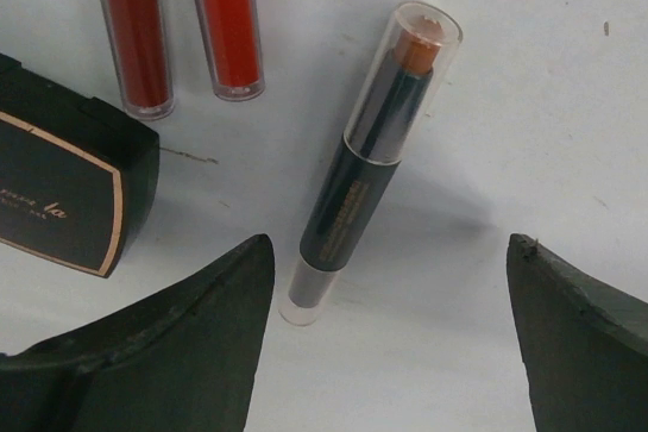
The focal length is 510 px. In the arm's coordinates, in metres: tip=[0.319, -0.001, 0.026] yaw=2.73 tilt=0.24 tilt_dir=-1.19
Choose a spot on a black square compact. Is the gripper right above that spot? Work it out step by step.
Black square compact: pixel (12, 162)
Where the gripper would land: (396, 211)
Offset right in the image ≈ -0.107 m
Offset up in the image ≈ 0.022 m
Image right, in the arm's axes = (cos(yaw), sin(yaw)) = (cos(2.73), sin(2.73)) = (-0.916, 0.400)
Image up, in the arm's axes = (-sin(yaw), cos(yaw)) = (-0.400, -0.916)
Move = offset right × image right + offset up × image up = -0.107 × (-0.916, 0.400) + 0.022 × (-0.400, -0.916) = (0.089, -0.063) m
Goal = tip + move = (0.319, -0.001) + (0.089, -0.063) = (0.408, -0.064) m
Distance to move = √(0.089² + (-0.063)²) = 0.109 m
Lined up (within 0.02 m)? 0.109 ≥ 0.02, so no
